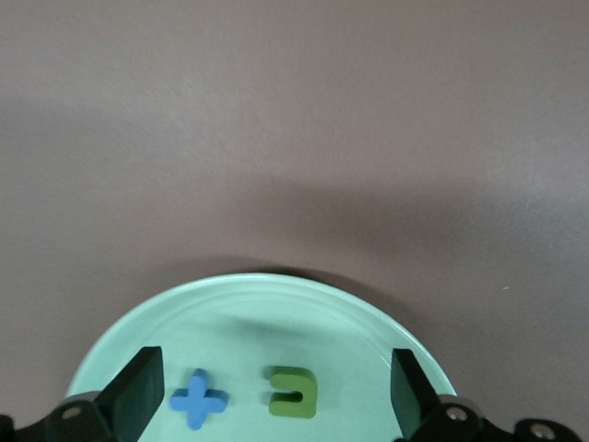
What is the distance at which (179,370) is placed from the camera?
0.204m

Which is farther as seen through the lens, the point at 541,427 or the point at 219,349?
the point at 219,349

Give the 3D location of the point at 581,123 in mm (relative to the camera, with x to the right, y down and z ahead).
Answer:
(135, -46, 179)

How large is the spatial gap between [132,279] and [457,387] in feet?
0.588

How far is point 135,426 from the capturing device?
127 millimetres

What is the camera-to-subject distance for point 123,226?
0.199m

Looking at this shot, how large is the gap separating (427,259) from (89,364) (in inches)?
6.69

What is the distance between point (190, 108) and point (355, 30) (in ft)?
0.284

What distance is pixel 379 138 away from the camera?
186 millimetres

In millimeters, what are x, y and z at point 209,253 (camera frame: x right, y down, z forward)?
(-43, 17, 198)

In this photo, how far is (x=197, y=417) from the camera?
19.9 cm

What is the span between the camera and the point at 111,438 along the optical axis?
0.288 ft

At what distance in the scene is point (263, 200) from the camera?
0.193 meters

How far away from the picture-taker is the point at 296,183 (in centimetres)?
19.1

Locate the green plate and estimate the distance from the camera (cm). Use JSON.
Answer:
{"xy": [259, 320], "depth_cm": 19.6}

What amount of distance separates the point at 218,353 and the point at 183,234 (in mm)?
64

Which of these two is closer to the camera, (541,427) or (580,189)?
(541,427)

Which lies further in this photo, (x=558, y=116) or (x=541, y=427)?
(x=558, y=116)
